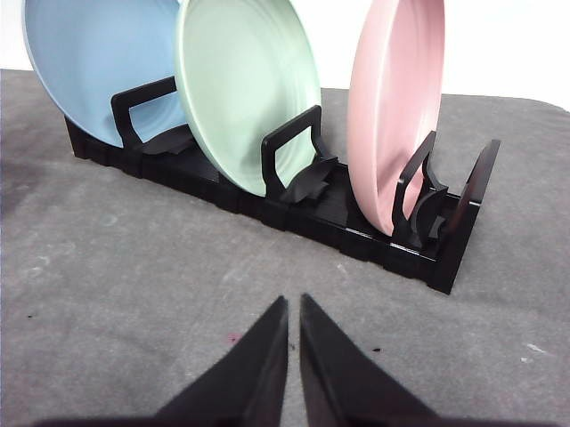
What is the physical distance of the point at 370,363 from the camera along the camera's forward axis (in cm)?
7.5

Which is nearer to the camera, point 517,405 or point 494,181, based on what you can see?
point 517,405

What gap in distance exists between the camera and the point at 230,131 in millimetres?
351

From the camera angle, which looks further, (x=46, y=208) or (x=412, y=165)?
(x=46, y=208)

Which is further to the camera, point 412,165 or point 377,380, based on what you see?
point 412,165

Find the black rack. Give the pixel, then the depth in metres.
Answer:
(356, 222), 0.320 metres

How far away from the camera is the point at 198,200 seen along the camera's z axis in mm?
381

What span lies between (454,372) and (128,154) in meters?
0.34

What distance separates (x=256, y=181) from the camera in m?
0.36

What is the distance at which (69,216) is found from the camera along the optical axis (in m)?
0.35

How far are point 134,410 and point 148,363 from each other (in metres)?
0.03

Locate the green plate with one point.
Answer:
[247,92]

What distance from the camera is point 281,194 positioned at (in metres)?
0.35

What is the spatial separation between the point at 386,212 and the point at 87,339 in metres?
0.22

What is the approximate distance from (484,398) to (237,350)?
20.7cm

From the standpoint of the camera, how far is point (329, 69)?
685 mm

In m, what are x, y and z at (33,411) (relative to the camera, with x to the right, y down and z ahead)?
(-0.130, 0.100, 0.202)

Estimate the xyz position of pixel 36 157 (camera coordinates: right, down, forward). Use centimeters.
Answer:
(-27.1, -5.8, 42.9)

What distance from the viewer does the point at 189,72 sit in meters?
0.29
